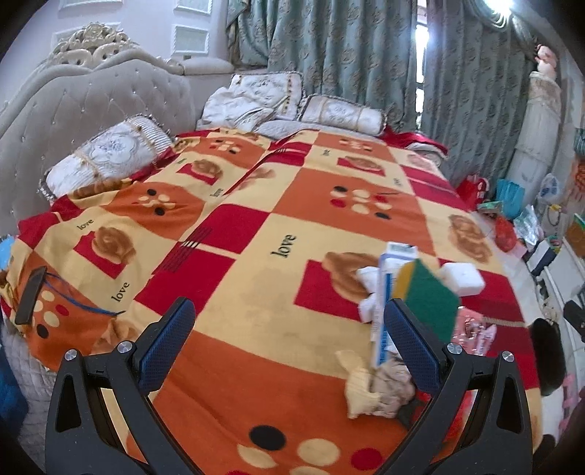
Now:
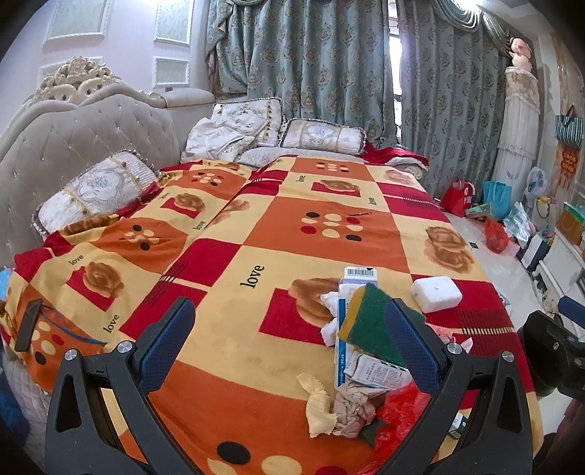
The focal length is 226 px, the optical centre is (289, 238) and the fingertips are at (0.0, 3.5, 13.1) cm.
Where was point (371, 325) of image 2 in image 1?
[422, 301]
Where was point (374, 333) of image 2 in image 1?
[425, 309]
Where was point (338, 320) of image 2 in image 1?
[381, 295]
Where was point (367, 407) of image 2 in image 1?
[408, 386]
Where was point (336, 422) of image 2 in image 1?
[378, 402]
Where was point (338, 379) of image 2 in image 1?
[379, 357]
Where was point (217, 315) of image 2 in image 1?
[247, 284]
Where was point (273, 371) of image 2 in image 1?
[310, 347]
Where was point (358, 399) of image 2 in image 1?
[403, 377]
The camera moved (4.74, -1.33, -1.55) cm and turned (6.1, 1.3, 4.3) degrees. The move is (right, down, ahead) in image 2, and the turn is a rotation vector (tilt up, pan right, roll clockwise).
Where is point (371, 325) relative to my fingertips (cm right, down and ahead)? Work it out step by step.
Same point in image 1: (422, 301)
Lens distortion: too large to triangulate
Estimated depth: about 20.1 cm
Right of the camera: about 8.1 cm
Down from the camera: about 8.5 cm
From the fingertips = (right, down, depth) - fingertips = (8.1, 8.5, 20.1) - (0.0, 3.5, 13.1) = (8.1, 5.0, 7.0) cm
Is that point where the fingertips would close? no
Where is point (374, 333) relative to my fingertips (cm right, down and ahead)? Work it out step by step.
Same point in image 1: (425, 309)
Lens distortion: too large to triangulate
Estimated depth: about 19.8 cm
Right of the camera: about 8.4 cm
Down from the camera: about 9.3 cm
From the fingertips = (right, down, depth) - fingertips = (8.4, 9.3, 19.8) - (0.0, 3.5, 13.1) = (8.4, 5.8, 6.7) cm
Is that point where the fingertips would close? no
